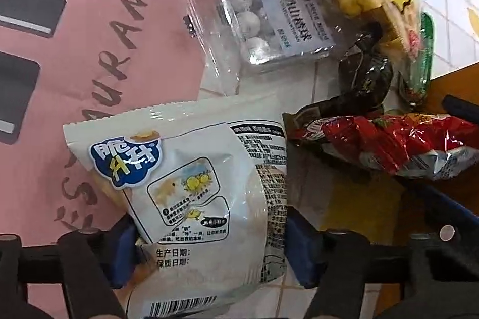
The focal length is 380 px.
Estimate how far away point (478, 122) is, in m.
0.138
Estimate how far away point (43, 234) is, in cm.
15.9
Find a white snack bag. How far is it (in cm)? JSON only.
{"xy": [196, 172], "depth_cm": 12.7}
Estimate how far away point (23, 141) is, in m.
0.163
